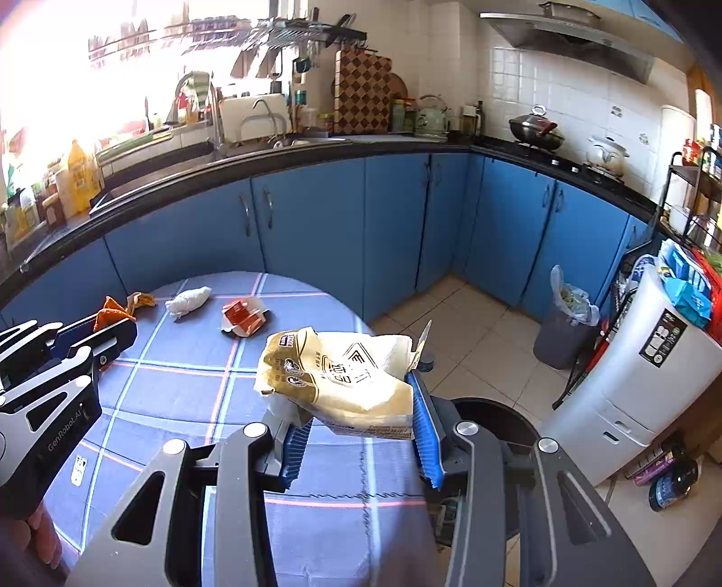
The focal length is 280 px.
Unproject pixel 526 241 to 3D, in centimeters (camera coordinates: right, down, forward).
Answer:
(79.1, -31.0, 112.9)

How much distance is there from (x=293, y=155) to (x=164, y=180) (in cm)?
33.2

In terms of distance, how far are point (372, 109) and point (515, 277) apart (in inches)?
42.86

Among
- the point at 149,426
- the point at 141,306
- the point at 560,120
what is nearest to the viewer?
the point at 149,426

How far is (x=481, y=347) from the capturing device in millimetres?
1157

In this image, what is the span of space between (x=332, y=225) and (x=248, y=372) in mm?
603

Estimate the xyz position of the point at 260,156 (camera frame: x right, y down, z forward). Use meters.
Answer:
(-0.242, -0.360, 0.566)

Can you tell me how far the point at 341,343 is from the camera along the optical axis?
0.387 ft

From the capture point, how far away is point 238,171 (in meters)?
0.540

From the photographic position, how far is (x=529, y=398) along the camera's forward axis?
3.053 feet

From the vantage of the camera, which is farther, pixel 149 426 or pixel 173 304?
pixel 173 304

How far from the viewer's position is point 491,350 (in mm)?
1143

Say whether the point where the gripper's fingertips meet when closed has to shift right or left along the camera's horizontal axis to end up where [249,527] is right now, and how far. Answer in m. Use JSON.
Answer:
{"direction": "left", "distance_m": 0.025}

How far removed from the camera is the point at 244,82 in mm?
785

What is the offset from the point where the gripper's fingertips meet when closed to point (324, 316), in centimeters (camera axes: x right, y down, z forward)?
(-5.4, -2.2, 26.8)

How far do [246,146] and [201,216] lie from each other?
1.834 ft

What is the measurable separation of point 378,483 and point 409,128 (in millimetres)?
1702

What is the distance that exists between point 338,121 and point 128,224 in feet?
3.195

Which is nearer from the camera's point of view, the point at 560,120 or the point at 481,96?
the point at 560,120

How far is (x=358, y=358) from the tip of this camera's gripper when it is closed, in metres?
0.023

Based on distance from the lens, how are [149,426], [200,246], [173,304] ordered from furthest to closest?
[200,246] > [173,304] > [149,426]

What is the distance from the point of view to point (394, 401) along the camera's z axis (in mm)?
96

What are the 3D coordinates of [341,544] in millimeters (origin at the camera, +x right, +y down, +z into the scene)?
(-16, 202, 171)

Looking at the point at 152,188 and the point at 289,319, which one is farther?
the point at 152,188

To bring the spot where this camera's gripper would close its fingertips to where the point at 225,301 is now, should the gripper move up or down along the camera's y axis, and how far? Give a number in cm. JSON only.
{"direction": "up", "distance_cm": 4.6}

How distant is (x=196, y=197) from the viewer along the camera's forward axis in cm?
49.9

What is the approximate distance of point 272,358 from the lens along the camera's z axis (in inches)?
3.98
